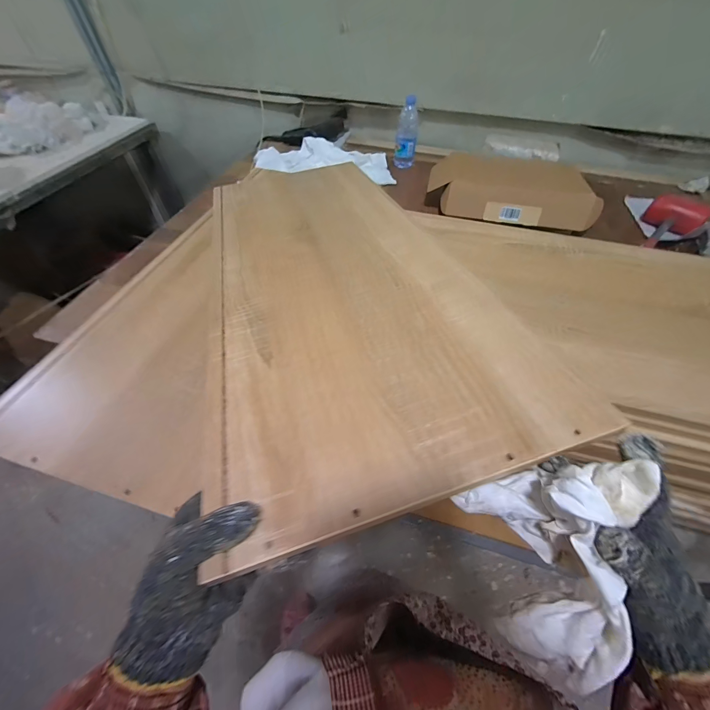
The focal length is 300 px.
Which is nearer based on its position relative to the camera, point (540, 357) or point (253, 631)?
point (540, 357)

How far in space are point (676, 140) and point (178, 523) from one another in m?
1.697

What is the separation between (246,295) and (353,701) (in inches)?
15.96

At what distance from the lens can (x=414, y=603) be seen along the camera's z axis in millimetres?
247

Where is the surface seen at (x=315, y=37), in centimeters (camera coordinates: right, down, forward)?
(-14.8, -118.3, 111.1)

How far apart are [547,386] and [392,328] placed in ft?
0.539

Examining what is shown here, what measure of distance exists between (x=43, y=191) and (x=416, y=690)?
1.823 meters

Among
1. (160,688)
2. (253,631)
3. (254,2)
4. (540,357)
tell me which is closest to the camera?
(160,688)

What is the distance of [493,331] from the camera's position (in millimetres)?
331

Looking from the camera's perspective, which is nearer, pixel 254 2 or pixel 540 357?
pixel 540 357

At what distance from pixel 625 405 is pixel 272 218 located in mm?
613

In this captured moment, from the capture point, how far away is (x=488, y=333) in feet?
1.079

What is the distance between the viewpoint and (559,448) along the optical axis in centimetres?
23.8

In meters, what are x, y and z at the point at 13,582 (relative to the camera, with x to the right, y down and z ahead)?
(-1.231, 0.822, 1.077)

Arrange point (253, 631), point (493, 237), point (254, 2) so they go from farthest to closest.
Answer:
point (254, 2) > point (253, 631) > point (493, 237)

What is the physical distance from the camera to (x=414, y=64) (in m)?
1.133

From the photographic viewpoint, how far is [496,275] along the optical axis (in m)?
0.460

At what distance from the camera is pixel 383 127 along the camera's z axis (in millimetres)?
1248

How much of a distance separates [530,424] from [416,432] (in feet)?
0.315

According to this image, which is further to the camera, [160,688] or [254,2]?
[254,2]

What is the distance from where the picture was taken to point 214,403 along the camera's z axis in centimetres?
29.9

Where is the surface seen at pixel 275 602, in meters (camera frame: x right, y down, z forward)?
(-0.270, 0.848, 1.022)

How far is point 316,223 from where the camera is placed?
546mm
